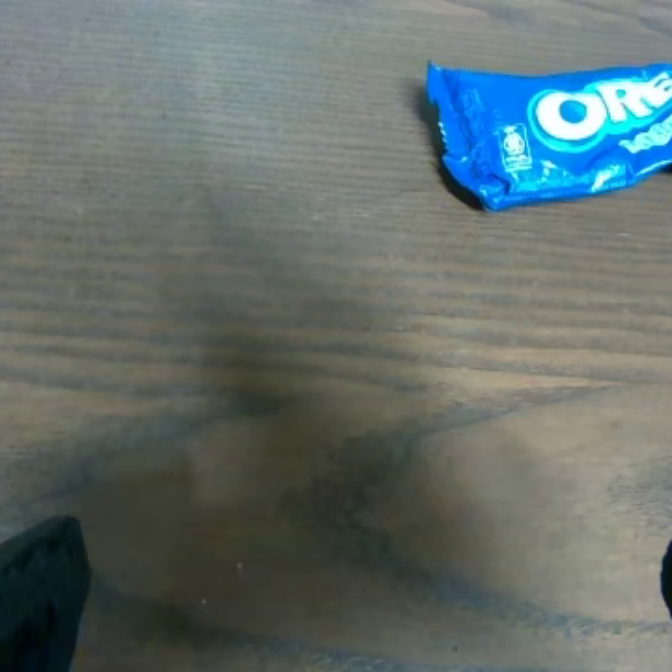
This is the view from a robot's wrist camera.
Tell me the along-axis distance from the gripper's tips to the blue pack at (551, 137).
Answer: 15.5 cm
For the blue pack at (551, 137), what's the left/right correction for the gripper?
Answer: 6.5 cm right
